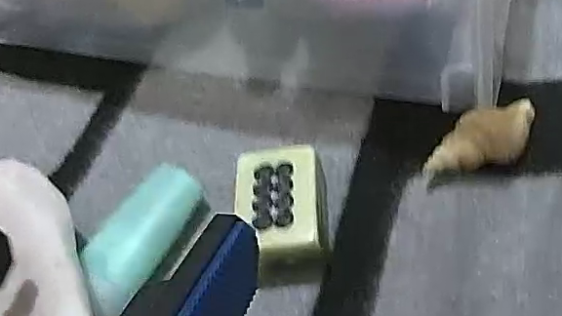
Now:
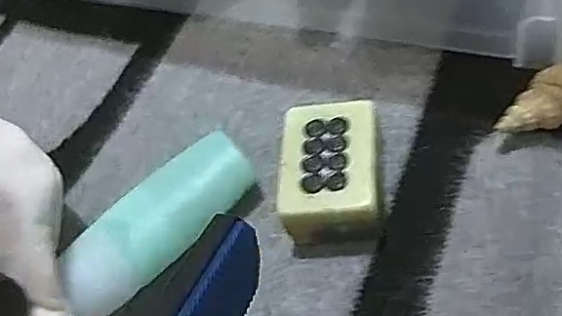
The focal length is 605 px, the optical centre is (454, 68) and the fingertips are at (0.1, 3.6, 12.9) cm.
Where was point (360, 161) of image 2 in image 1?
[304, 200]
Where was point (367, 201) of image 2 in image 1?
[311, 236]
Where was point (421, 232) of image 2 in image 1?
[362, 261]
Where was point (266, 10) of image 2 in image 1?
[218, 60]
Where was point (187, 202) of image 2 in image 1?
[155, 238]
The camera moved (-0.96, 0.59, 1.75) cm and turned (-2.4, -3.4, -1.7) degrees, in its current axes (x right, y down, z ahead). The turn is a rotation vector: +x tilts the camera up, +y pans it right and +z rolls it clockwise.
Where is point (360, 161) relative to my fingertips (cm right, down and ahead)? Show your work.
Same point in image 1: (304, 200)
Lens distortion: too large to triangulate
Depth ~ 14.7 cm
Right of the camera = (x - centre x) * depth / focal length = (360 - 454) * 14.7 / 605 = -2.3 cm
Down from the camera = (y - centre y) * depth / focal length = (161 - 68) * 14.7 / 605 = 2.3 cm
From the fingertips = (right, down, depth) - fingertips = (-2.3, 2.3, 14.7) - (0.1, 3.6, 12.9) = (-2.4, -1.3, 1.8) cm
Between the fingers? no
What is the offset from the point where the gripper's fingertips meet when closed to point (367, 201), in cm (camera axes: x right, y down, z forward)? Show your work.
Same point in image 1: (311, 236)
Lens distortion: too large to triangulate
Depth ~ 13.9 cm
Right of the camera = (x - centre x) * depth / focal length = (367 - 454) * 13.9 / 605 = -2.0 cm
Down from the camera = (y - centre y) * depth / focal length = (201 - 68) * 13.9 / 605 = 3.1 cm
From the fingertips = (right, down, depth) - fingertips = (-2.0, 3.1, 13.9) - (0.1, 3.6, 12.9) = (-2.1, -0.5, 1.0) cm
Between the fingers? maybe
